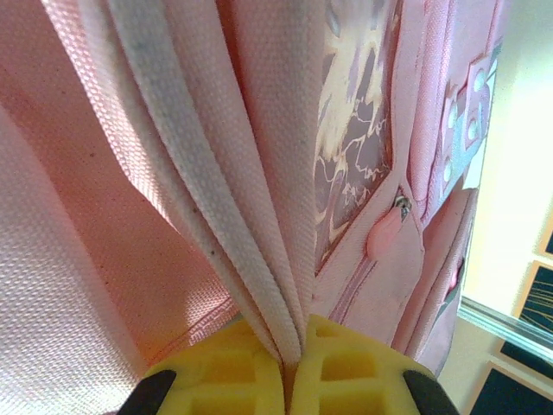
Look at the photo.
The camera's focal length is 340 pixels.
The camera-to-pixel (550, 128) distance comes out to 18.7 inches.
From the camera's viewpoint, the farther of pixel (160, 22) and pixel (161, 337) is pixel (161, 337).
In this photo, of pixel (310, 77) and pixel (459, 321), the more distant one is pixel (459, 321).
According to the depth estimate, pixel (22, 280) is 2.3 inches from the camera.
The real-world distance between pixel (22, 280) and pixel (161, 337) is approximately 1.4 inches.
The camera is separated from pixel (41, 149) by 2.4 inches.
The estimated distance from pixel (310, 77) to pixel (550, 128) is 22.3 inches.
